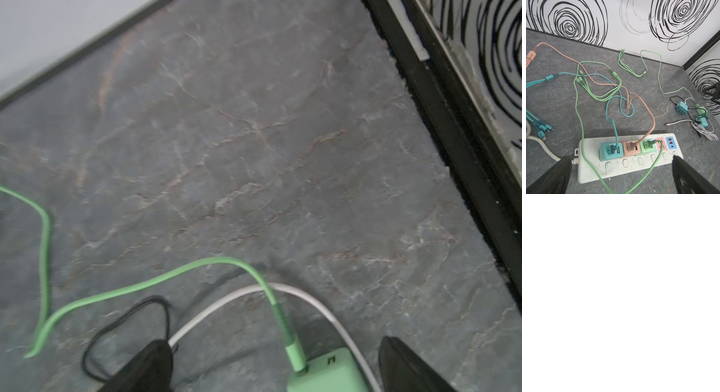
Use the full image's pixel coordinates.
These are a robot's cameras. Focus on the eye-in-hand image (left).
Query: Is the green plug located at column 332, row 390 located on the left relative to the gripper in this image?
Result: nope
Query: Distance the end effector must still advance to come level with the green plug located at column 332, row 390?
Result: Looks like 1.3 cm.
